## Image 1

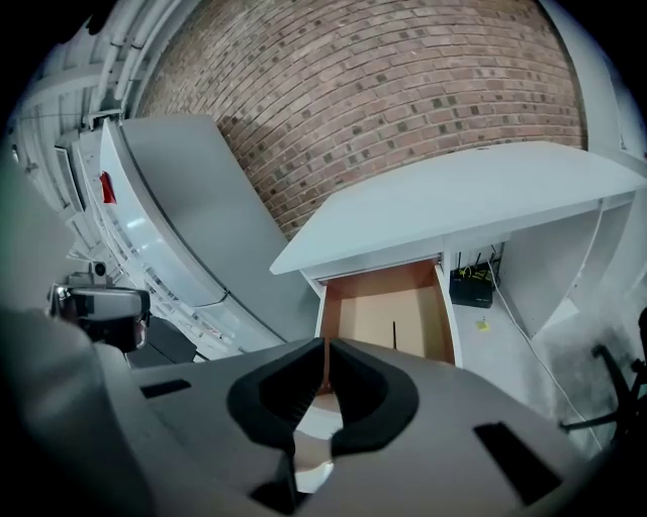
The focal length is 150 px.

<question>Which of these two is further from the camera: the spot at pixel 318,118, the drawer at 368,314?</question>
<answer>spot at pixel 318,118</answer>
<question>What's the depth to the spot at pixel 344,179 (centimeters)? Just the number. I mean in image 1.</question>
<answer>71.0</answer>
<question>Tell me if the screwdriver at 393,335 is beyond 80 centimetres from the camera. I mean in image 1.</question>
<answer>no</answer>
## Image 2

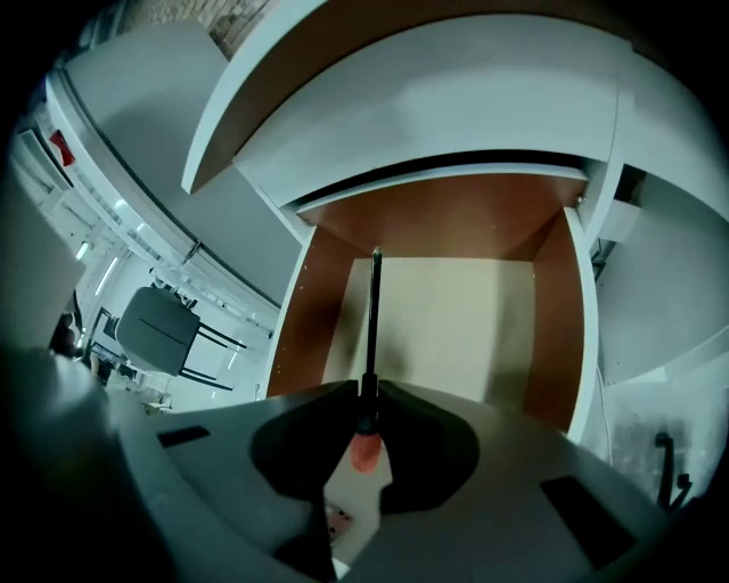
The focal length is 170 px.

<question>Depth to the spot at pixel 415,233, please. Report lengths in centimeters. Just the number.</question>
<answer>19.5</answer>
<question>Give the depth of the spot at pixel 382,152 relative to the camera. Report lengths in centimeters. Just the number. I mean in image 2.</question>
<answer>10.1</answer>
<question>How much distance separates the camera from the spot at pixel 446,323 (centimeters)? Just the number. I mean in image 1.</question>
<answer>24.6</answer>
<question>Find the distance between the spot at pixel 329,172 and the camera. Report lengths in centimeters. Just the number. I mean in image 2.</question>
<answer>12.9</answer>
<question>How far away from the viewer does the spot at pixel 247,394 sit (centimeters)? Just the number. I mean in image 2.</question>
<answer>98.1</answer>
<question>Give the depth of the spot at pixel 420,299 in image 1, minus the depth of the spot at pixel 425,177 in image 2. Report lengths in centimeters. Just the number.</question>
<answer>24.1</answer>
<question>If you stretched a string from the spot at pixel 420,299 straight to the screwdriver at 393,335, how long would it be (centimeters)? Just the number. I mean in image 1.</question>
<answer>11.8</answer>
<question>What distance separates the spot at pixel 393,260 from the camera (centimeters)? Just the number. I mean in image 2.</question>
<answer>26.7</answer>
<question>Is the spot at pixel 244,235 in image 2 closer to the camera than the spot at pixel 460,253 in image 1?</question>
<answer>yes</answer>
